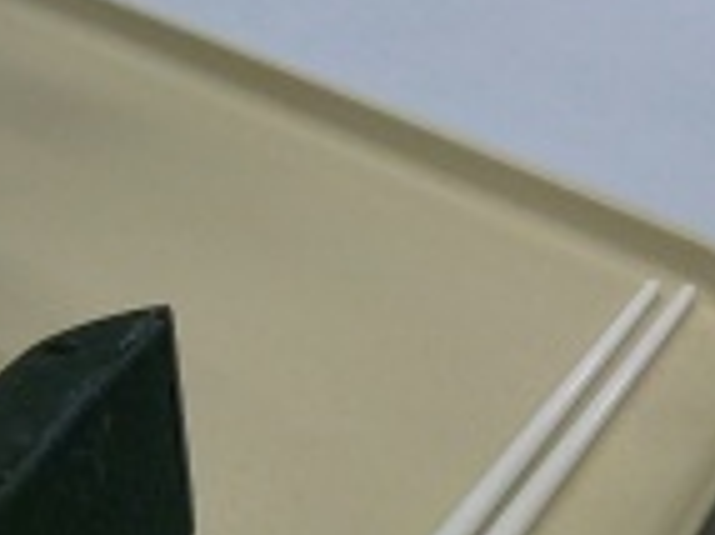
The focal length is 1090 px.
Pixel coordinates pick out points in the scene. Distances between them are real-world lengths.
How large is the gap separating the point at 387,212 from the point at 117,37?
4.48 inches

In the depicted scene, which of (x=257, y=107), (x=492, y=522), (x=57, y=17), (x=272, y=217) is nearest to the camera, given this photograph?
(x=492, y=522)

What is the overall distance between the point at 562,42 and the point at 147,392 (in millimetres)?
289

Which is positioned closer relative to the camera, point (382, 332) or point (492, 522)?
point (492, 522)

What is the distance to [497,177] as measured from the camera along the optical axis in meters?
0.271

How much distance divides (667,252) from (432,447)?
3.09 inches

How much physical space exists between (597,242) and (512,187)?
27 mm

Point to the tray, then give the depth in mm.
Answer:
[222,297], 248 mm

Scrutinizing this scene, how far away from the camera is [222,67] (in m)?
0.316

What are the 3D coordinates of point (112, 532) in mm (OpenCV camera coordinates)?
(-16, 18, 77)

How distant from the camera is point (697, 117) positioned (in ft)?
1.023

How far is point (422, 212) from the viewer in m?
0.271

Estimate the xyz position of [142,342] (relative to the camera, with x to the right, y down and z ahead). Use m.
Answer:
(-0.015, 0.006, 0.083)

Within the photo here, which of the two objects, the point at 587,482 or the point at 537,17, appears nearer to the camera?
the point at 587,482

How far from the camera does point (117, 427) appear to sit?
77mm

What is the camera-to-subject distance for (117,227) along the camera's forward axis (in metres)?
0.268

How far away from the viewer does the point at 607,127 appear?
307 millimetres

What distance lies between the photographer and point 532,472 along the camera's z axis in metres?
0.205
